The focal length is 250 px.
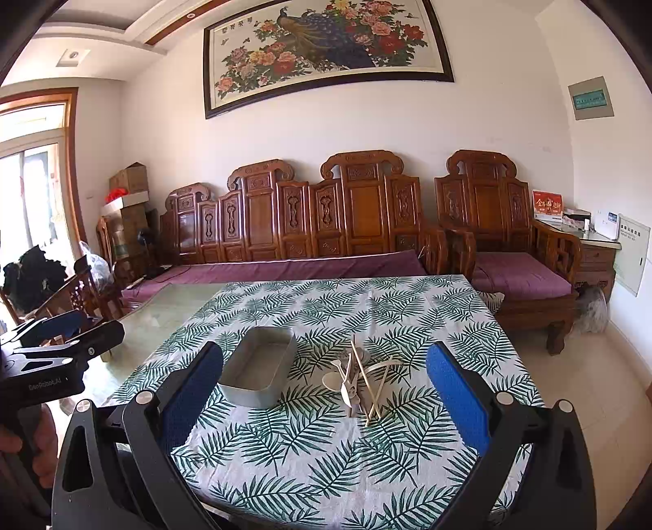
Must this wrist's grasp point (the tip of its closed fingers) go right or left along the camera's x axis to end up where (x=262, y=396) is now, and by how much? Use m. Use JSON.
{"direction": "left", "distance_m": 0.112}

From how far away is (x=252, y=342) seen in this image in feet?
1.925

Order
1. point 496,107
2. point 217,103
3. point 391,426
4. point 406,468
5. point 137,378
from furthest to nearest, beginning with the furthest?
point 217,103 → point 496,107 → point 137,378 → point 391,426 → point 406,468

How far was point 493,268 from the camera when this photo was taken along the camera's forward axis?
3.435 feet

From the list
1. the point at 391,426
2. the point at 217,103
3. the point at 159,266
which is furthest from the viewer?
the point at 159,266

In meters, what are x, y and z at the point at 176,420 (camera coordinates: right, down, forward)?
(-0.054, 0.052, 0.068)

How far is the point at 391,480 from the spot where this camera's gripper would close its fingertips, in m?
0.302

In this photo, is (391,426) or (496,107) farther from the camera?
(496,107)

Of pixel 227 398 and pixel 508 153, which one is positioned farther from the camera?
pixel 508 153

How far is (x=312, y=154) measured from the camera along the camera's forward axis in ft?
4.961

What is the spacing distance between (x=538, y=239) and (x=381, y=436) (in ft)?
5.081

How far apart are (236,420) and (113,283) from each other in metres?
1.840

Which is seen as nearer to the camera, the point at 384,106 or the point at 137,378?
the point at 137,378

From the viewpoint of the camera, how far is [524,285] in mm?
858

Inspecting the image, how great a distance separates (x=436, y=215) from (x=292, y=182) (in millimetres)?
959

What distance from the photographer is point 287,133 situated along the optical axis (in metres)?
1.488

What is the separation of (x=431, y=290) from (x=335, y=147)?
1.148 m

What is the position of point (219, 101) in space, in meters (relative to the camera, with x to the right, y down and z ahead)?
(-0.794, -1.317, 1.444)

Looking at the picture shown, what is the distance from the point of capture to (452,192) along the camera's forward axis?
4.429 feet

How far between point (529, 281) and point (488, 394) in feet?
3.950

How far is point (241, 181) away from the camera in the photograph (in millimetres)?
1633

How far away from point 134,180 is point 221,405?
2.249 meters

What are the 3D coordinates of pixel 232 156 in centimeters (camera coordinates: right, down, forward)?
(-68.1, -87.4, 161.2)

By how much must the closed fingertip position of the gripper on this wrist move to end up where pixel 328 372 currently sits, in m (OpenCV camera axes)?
(0.007, 0.168, 0.371)

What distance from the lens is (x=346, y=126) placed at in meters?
1.401

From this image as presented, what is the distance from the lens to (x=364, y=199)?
4.852 ft

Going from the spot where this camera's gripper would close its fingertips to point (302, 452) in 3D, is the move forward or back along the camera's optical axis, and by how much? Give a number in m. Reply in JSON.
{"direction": "forward", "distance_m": 0.197}
